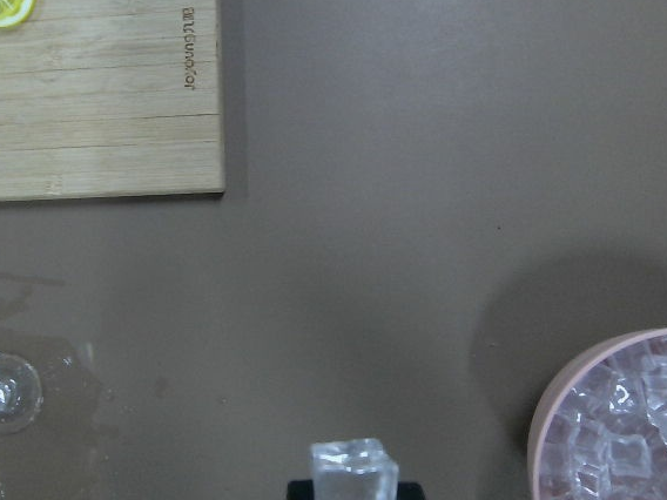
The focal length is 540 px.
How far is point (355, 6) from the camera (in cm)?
45.8
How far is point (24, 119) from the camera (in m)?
0.466
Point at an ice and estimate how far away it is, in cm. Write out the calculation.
Position in the image: (355, 470)
Edge pixels: (311, 468), (397, 468)
Apparent span = 397 − 311 = 86 px
Physical span ≈ 2.4 cm
Depth = focal length × physical span / apparent span = 540 × 2.4 / 86 = 15.1 cm
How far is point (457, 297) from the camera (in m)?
0.440
